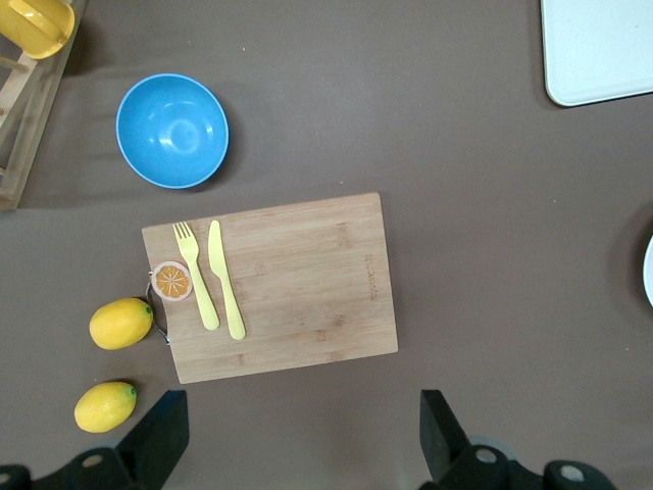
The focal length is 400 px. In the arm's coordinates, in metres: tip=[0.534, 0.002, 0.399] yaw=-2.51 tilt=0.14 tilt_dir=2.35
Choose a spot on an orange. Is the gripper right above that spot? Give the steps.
Orange: at (170, 276)
Where the gripper would land: (316, 230)
Gap right in the image: about -0.203 m
Gap up in the image: about -0.059 m
Image right, in the arm's axes = (cos(yaw), sin(yaw)) = (cos(-2.51), sin(-2.51)) = (-0.807, -0.590)
Image up, in the arm's axes = (-sin(yaw), cos(yaw)) = (0.590, -0.807)
Move = gap right * image right + gap up * image up = -0.203 * (-0.807, -0.590) + (-0.059) * (0.590, -0.807) = (0.129, 0.167) m
Target = tip + move = (0.534, 0.002) + (0.129, 0.167) = (0.663, 0.169) m
Length of the move = sqrt(0.129^2 + 0.167^2) = 0.211 m
Lined up (within 0.02 m)? 0.211 >= 0.02, so no
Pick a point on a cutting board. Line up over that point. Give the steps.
Cutting board: at (307, 262)
Where the gripper would land: (316, 230)
Gap right in the image: about -0.014 m
Gap up in the image: about -0.046 m
Image right, in the arm's axes = (cos(yaw), sin(yaw)) = (cos(-2.51), sin(-2.51)) = (-0.807, -0.590)
Image up, in the arm's axes = (-sin(yaw), cos(yaw)) = (0.590, -0.807)
Move = gap right * image right + gap up * image up = -0.014 * (-0.807, -0.590) + (-0.046) * (0.590, -0.807) = (-0.016, 0.045) m
Target = tip + move = (0.534, 0.002) + (-0.016, 0.045) = (0.518, 0.047) m
Length of the move = sqrt((-0.016)^2 + 0.045^2) = 0.048 m
Lined up to begin with (within 0.02 m)? 0.048 >= 0.02, so no
